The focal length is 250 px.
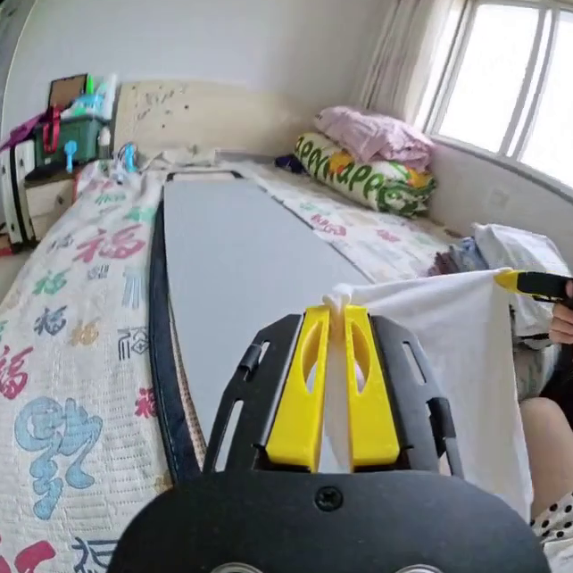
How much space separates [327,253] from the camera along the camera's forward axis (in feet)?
2.709

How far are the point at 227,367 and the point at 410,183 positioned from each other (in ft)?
5.624

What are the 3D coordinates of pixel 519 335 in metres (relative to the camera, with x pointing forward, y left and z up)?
(0.484, -0.634, -0.128)

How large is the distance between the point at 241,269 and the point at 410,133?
5.253 feet

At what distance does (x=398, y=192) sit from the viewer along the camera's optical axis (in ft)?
5.051

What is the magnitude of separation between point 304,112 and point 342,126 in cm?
87.7

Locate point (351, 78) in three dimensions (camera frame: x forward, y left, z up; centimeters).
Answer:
(219.5, -59.6, 232.6)

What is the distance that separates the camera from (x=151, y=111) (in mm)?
1738

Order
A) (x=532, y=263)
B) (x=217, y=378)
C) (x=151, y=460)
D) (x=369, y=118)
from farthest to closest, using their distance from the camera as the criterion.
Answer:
1. (x=369, y=118)
2. (x=532, y=263)
3. (x=217, y=378)
4. (x=151, y=460)

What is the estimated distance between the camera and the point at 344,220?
123.7cm

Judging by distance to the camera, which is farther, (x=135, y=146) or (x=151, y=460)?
(x=135, y=146)

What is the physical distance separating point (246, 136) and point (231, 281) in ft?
6.998

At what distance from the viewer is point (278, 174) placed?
1942mm

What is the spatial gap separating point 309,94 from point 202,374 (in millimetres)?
2785

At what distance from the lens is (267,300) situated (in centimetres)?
58.2

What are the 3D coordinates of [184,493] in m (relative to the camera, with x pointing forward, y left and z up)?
(0.046, 0.027, -0.048)

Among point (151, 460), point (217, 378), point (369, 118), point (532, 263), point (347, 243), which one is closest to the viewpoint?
point (151, 460)

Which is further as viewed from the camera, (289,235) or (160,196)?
(160,196)

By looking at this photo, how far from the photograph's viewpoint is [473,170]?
4.430 feet

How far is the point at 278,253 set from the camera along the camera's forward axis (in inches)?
30.56

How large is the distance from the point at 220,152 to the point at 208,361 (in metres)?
2.238

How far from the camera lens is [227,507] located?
4.3 centimetres

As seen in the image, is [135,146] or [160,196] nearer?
[160,196]
